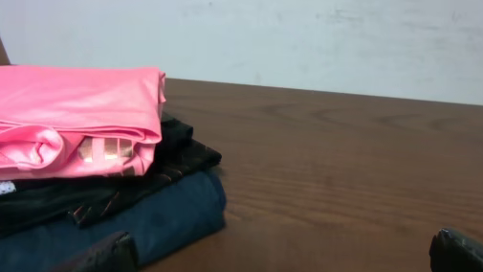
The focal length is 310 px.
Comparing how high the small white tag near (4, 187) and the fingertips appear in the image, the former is higher.
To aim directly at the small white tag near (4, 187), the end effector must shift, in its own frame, down.
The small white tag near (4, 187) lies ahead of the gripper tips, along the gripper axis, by 9.7 cm.
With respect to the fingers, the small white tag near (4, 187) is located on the left.
